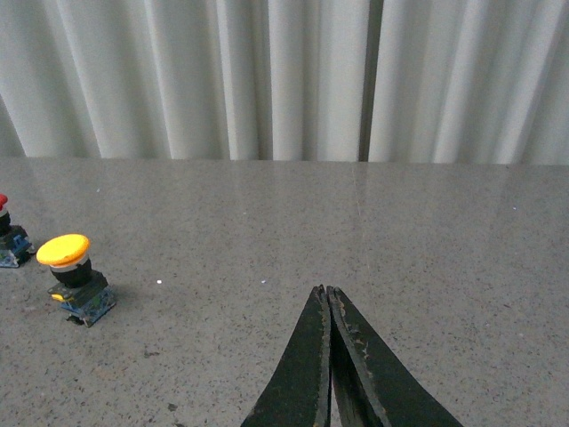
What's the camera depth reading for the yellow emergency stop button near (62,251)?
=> ~11.2 inches.
